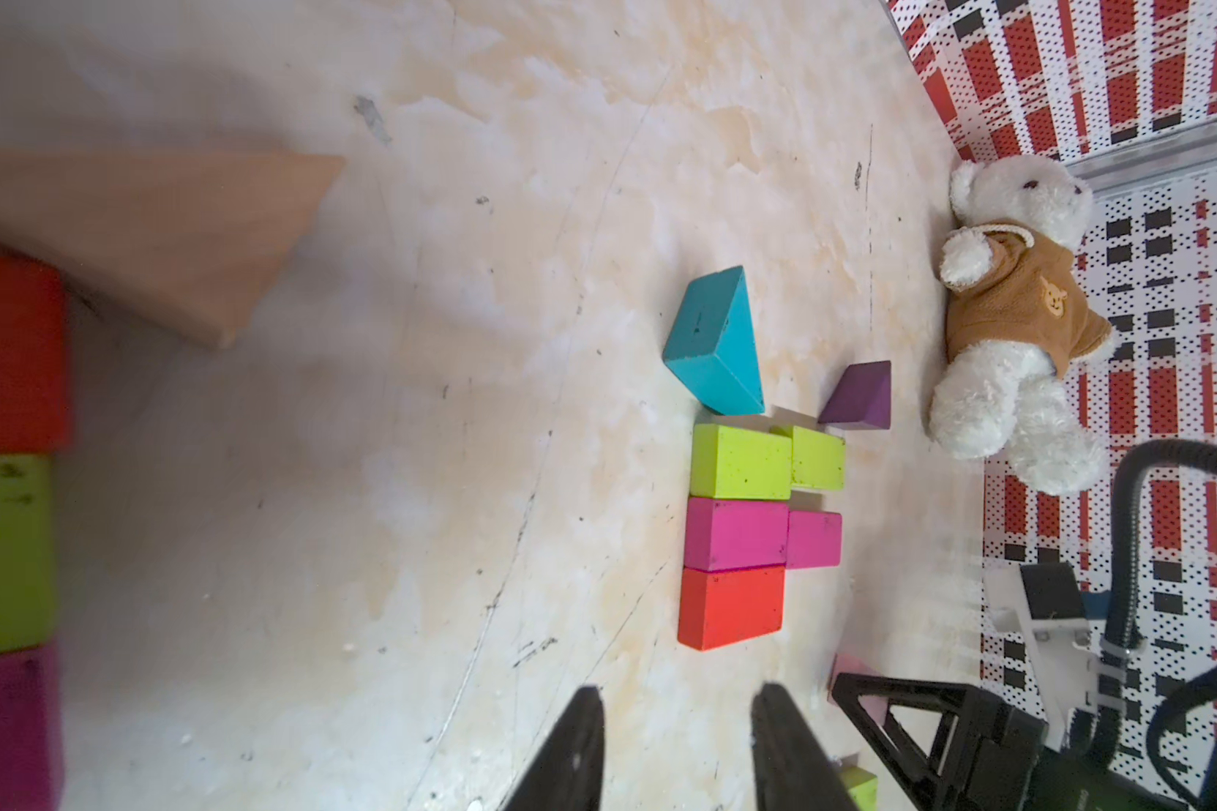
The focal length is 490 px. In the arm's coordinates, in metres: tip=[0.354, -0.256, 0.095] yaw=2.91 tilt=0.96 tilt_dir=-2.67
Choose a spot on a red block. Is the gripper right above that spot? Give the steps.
Red block: pixel (735, 602)
Spot straight below the gripper: (479, 630)
Error right in the image ≈ 0.108 m
Error up in the image ≈ -0.008 m (as if seen from straight overhead; perspective puts the point's pixel above the landing spot)
Image right, in the arm's axes = (cos(yaw), sin(yaw)) = (cos(2.91), sin(2.91)) = (-0.973, 0.230)
Image up, in the arm's axes = (-sin(yaw), cos(yaw)) = (-0.230, -0.973)
Move = error right · image right + error up · image up = 0.108 · (-0.973, 0.230) + (-0.008) · (-0.230, -0.973) = (-0.103, 0.033) m
New position = tip + move = (0.354, -0.256) + (-0.103, 0.033) = (0.251, -0.223) m
Length of the move = √((-0.103)² + 0.033²) = 0.108 m
Lined up (within 0.02 m)? 0.108 ≥ 0.02, so no
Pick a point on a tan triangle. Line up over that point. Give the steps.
Tan triangle: pixel (178, 230)
Spot straight below the gripper: (479, 630)
Error right in the image ≈ -0.070 m
Error up in the image ≈ 0.081 m
Image right, in the arm's axes = (cos(yaw), sin(yaw)) = (cos(2.91), sin(2.91)) = (-0.973, 0.230)
Image up, in the arm's axes = (-sin(yaw), cos(yaw)) = (-0.230, -0.973)
Move = error right · image right + error up · image up = -0.070 · (-0.973, 0.230) + 0.081 · (-0.230, -0.973) = (0.049, -0.095) m
New position = tip + move = (0.354, -0.256) + (0.049, -0.095) = (0.403, -0.351) m
Length of the move = √(0.049² + (-0.095)²) = 0.107 m
Lined up before the move (within 0.02 m)? 0.107 ≥ 0.02, so no
